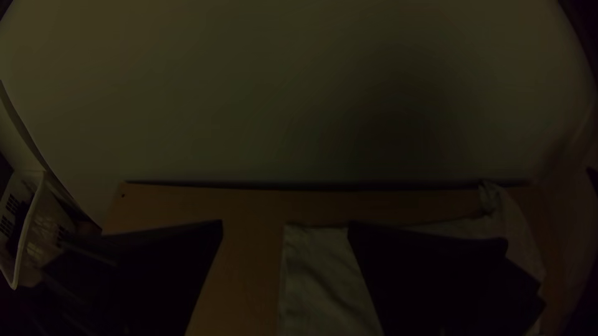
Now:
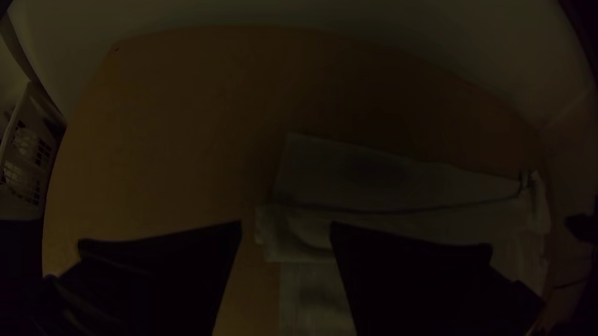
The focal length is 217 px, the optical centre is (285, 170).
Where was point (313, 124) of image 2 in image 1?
[287, 309]
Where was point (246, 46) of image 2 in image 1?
[234, 221]
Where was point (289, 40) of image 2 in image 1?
[273, 211]
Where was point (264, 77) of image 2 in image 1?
[249, 263]
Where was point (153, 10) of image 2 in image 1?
[147, 164]
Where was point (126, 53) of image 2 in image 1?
[131, 203]
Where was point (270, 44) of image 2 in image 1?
[255, 218]
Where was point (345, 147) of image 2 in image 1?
[311, 326]
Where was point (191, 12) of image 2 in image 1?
[182, 170]
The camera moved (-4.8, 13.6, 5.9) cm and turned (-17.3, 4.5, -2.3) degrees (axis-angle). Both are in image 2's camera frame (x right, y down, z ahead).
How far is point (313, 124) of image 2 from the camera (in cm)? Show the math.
Same point in image 1: (287, 309)
Lens distortion: too large to triangulate
Depth by eye: about 19.8 cm
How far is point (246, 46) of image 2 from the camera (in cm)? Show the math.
Same point in image 1: (234, 221)
Lens distortion: too large to triangulate
Depth by eye: about 23.5 cm
